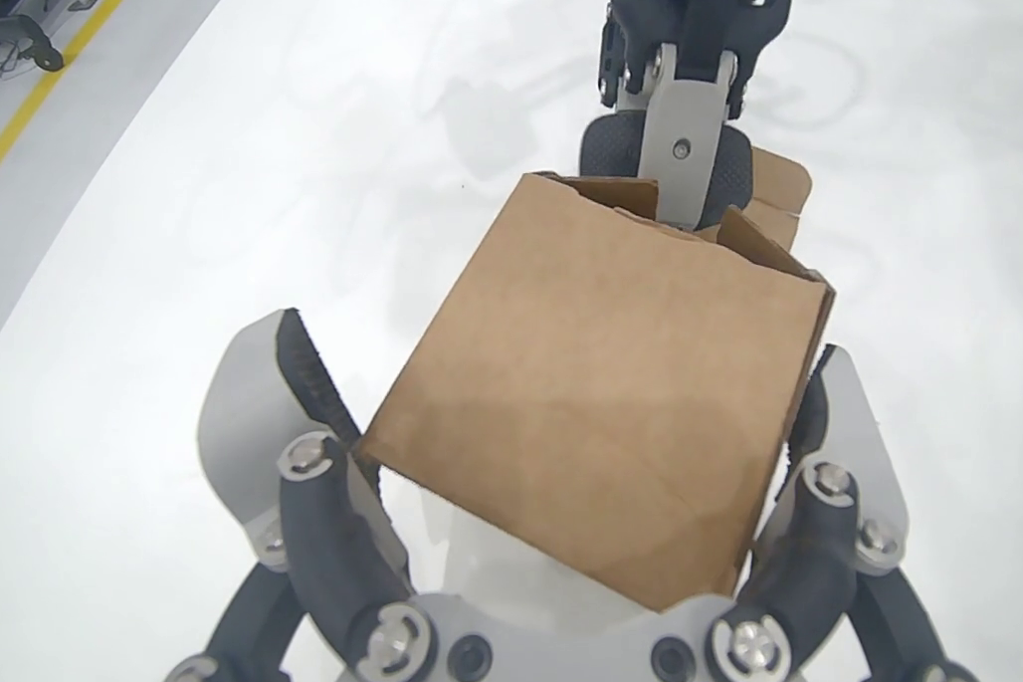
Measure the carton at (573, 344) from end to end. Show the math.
Physical span ≈ 8.0 cm
Opposite edges: (457, 280), (778, 457)
Apparent span = √((778 - 457)² + (457 - 280)²) = 367 px
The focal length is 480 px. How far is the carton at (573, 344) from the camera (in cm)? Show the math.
Distance = focal length × physical span / apparent span = 480 × 8.0 / 367 = 10.5 cm
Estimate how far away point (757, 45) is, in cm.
12.5
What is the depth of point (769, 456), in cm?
9.5
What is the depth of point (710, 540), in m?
0.089
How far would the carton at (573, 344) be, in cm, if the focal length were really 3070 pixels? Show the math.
Distance = focal length × physical span / apparent span = 3070 × 8.0 / 367 = 66.9 cm
